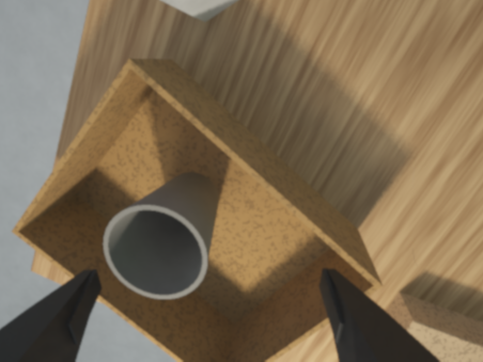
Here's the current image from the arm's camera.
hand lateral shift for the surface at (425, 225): Right by 6.4 inches.
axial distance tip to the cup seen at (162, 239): 3.5 inches.
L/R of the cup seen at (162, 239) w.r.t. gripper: Left.
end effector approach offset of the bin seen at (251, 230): 4.5 inches.
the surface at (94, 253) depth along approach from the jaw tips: 3.7 inches.
